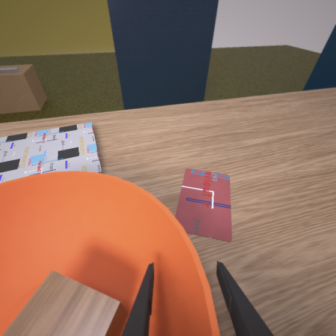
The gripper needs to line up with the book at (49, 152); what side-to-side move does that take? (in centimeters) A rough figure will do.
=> left by 16 cm
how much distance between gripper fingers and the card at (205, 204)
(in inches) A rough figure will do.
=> 3 in
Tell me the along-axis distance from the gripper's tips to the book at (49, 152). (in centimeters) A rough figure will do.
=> 15 cm
